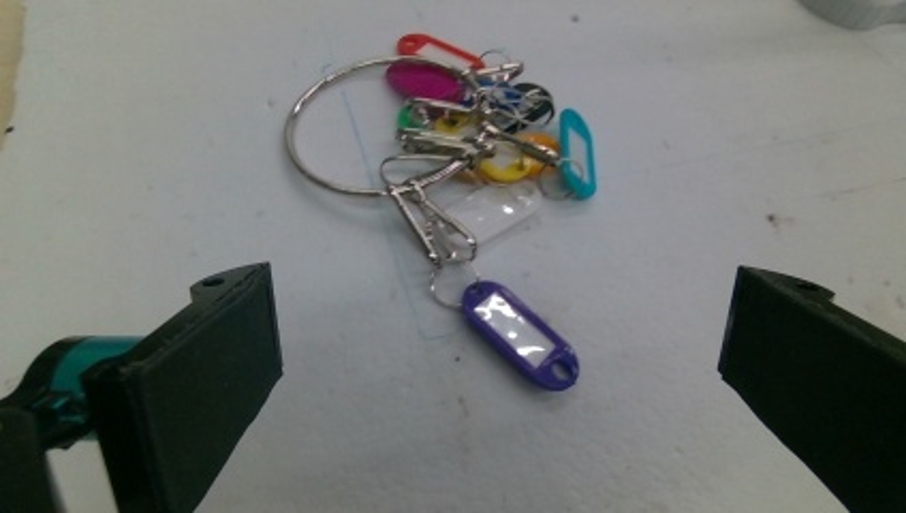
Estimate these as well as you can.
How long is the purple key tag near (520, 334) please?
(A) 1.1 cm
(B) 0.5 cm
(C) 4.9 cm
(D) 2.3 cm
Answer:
(C) 4.9 cm
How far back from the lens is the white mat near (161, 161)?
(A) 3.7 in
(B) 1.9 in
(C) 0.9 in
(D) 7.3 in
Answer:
(D) 7.3 in
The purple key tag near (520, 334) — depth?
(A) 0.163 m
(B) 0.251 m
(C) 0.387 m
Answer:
(A) 0.163 m
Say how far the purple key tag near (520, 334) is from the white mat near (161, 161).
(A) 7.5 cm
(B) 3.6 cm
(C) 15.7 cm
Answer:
(C) 15.7 cm
